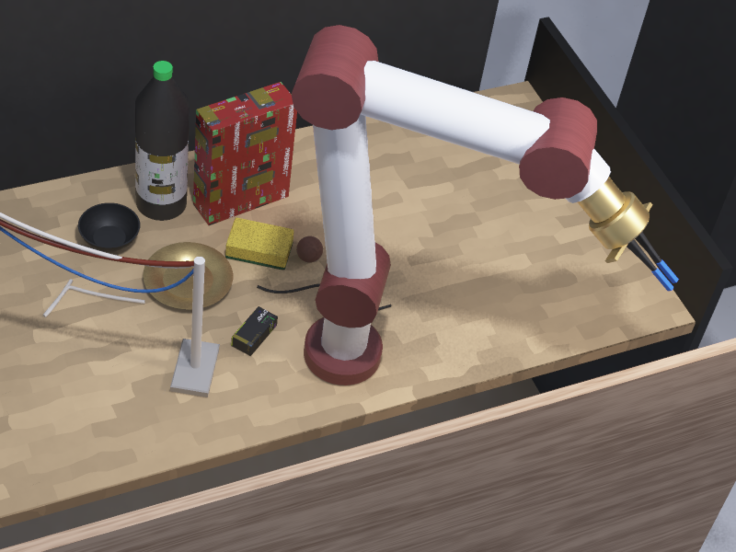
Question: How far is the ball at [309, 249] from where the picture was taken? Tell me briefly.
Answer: It's 256 centimetres away.

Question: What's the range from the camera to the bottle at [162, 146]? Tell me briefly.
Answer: Maybe 249 centimetres.

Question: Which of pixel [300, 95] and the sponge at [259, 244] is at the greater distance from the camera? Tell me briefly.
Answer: My answer is the sponge at [259, 244].

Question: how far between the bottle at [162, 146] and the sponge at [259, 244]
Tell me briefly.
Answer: Somewhere around 23 centimetres.

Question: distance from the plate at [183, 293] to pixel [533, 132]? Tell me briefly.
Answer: Around 73 centimetres.

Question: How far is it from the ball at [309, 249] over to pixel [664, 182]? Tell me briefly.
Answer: Approximately 62 centimetres.

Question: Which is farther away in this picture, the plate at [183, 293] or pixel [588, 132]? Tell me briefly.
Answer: The plate at [183, 293], by depth.

